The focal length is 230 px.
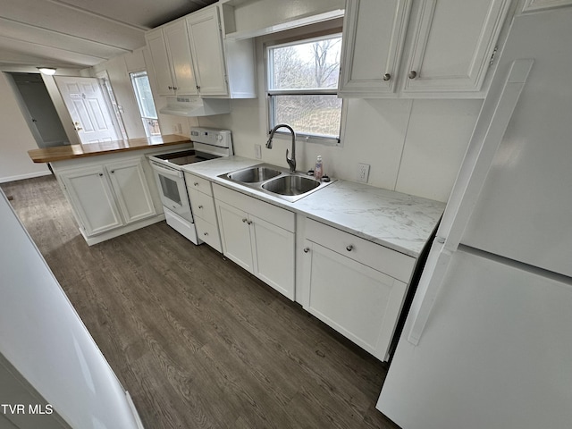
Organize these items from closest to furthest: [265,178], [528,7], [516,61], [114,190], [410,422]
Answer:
1. [516,61]
2. [528,7]
3. [410,422]
4. [265,178]
5. [114,190]

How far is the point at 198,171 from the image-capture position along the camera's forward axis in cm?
200

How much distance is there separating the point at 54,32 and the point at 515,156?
175 inches

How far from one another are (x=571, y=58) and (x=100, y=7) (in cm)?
312

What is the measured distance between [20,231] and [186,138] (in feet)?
7.80

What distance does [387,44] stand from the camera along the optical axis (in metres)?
1.04

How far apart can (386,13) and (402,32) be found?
12cm

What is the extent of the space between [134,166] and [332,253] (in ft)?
8.14

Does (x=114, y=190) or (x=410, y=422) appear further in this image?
(x=114, y=190)

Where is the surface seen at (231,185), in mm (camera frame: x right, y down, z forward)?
(-405, -214, 1677)

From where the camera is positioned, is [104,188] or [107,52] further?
[107,52]

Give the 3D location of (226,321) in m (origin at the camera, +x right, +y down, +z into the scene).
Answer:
(-0.44, 0.79, 1.67)

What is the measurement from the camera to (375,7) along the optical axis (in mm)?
1029

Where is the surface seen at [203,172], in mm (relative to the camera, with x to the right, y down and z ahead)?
(-707, -355, 1944)

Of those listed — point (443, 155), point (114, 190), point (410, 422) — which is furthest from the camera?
point (114, 190)

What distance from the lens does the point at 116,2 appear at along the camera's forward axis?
190 centimetres

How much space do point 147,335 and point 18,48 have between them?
5.43 m

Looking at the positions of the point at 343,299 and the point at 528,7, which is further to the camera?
the point at 343,299

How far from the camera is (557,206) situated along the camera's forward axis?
0.54 meters

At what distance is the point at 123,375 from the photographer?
135cm

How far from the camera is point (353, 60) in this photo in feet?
3.79

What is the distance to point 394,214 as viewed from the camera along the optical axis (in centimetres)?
123

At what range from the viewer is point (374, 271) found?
43.8 inches
